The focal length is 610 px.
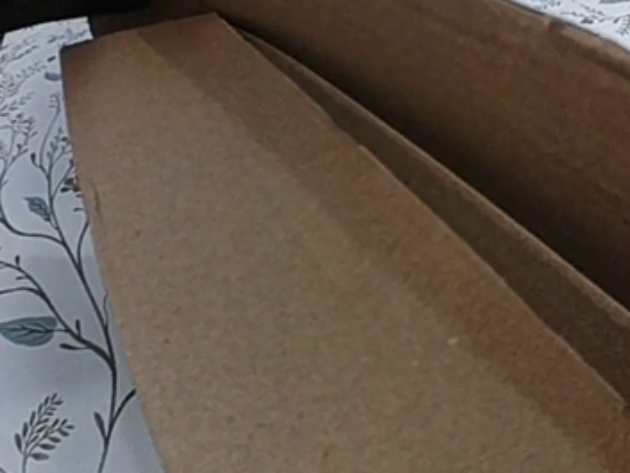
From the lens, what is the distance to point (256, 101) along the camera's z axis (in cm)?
12.5

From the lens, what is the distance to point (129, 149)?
12.0cm

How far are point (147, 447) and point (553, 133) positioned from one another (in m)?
0.150

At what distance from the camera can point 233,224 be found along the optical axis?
0.100 metres

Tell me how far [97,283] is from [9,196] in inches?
3.91

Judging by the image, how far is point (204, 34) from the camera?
15.3cm

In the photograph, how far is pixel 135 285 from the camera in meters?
0.093

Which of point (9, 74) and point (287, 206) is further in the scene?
point (9, 74)

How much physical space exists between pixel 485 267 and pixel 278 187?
38 mm

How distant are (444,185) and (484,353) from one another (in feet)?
0.127

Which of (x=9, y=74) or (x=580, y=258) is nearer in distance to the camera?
(x=580, y=258)

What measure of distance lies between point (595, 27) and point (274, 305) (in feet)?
1.199

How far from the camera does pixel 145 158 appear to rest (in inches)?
4.58

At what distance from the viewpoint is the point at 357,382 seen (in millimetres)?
77

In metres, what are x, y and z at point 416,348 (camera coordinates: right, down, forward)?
(0.013, 0.015, 0.080)

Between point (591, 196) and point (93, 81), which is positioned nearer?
point (591, 196)

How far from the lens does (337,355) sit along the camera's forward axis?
0.264 feet

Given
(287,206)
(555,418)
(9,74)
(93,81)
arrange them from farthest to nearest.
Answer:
(9,74) → (93,81) → (287,206) → (555,418)

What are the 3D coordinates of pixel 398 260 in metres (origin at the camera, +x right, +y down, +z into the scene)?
(0.012, 0.004, 0.091)

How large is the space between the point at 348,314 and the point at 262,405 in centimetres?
1.8

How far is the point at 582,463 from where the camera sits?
0.210 feet

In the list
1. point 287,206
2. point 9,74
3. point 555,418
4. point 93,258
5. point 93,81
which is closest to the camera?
point 555,418

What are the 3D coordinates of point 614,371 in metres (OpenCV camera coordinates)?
(0.040, 0.019, 0.074)
